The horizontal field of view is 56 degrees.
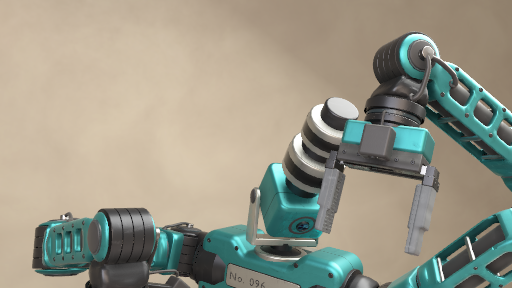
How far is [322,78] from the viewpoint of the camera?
2.151m

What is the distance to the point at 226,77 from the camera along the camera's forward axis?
6.750 feet

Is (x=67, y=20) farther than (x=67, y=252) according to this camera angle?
Yes

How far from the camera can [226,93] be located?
6.766 ft

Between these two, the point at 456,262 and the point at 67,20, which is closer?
the point at 456,262

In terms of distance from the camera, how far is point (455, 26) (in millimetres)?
2275

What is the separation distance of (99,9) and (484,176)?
193.2cm

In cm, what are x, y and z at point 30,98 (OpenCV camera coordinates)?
(-88.7, -17.9, 189.6)

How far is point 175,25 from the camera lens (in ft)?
6.549

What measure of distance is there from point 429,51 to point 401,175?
143 mm

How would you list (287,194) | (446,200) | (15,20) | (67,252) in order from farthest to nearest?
(446,200), (15,20), (287,194), (67,252)

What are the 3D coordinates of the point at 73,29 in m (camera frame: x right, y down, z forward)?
(-0.724, -0.454, 1.912)

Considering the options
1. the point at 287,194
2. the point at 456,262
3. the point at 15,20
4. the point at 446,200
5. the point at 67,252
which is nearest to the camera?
the point at 67,252

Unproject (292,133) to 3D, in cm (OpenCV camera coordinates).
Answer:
(16.2, -4.7, 213.9)

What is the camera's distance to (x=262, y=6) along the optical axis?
6.789 ft

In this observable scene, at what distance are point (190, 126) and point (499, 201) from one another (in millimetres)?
1571

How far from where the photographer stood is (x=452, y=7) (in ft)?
7.430

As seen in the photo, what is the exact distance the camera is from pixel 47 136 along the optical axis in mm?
1919

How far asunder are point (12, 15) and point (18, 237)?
871 millimetres

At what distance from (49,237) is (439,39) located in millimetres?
2057

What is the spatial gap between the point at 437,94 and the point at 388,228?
1.822m

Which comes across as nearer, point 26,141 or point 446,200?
point 26,141

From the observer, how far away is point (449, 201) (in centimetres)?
233.4
